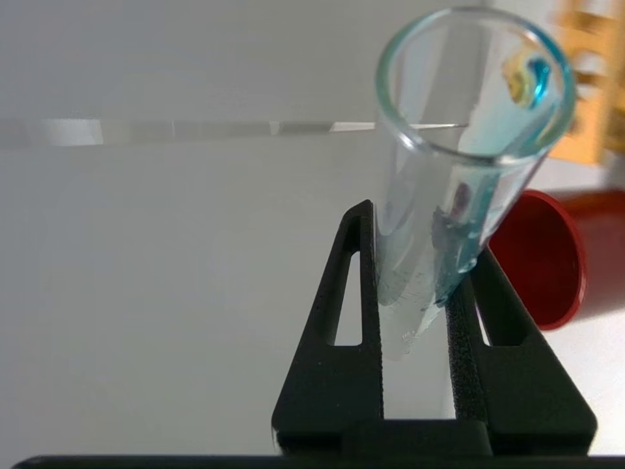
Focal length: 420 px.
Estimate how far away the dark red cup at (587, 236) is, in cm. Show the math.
True span ≈ 6.8 cm
Opposite edges: (573, 192), (610, 309)
Span in pixels = √((610 − 573)² + (309 − 192)²) = 123 px
Depth = focal length × true span ÷ span in pixels = 420 × 6.8 ÷ 123 = 23.2 cm
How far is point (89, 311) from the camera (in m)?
0.358
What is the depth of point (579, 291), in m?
0.214
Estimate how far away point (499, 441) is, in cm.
6.7
